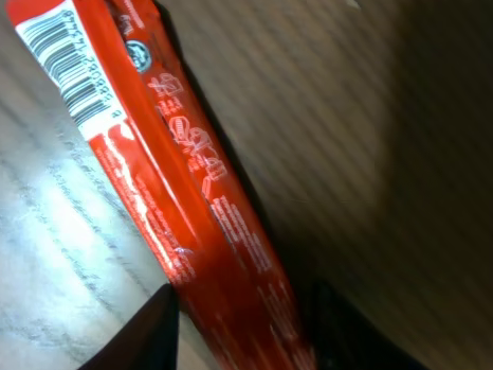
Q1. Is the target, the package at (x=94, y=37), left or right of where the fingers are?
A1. left

